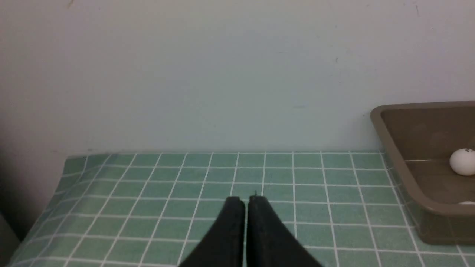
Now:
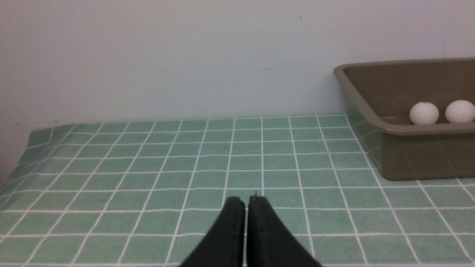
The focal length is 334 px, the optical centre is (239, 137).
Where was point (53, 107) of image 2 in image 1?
[88, 136]
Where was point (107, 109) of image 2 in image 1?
[140, 140]
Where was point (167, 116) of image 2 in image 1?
[198, 150]
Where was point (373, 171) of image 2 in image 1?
[410, 230]
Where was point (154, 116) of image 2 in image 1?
[185, 149]
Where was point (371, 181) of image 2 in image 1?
[408, 244]
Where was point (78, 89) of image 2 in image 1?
[113, 121]
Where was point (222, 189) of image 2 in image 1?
hidden
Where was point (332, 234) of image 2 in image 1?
out of view
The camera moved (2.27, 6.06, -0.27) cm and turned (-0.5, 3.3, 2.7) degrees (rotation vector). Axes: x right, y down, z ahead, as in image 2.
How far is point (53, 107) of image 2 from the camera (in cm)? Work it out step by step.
In image 1: (88, 136)
Lens distortion: small
With the camera's turn undone = (88, 136) rotated by (0.5, -3.3, -2.7) degrees = (64, 141)
Parallax in y = 141 − 107 = 34 px
Pixels from centre = 141 − 137 = 4 px
Depth = (focal length × move down − pixels from centre × move ahead) / parallax = (334 × 6.06 − 4 × (-0.27)) / 34 = (2024.04 − (-1.08)) / 34 = 2025.12 / 34 = 59.6 cm
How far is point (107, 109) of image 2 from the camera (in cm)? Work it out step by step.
In image 1: (140, 140)
Lens distortion: small
With the camera's turn undone = (140, 140) rotated by (0.5, -3.3, -2.7) degrees = (119, 142)
Parallax in y = 142 − 109 = 33 px
Pixels from centre = 142 − 137 = 5 px
Depth = (focal length × move down − pixels from centre × move ahead) / parallax = (334 × 6.06 − 5 × (-0.27)) / 33 = (2024.04 − (-1.35)) / 33 = 2025.39 / 33 = 61.4 cm
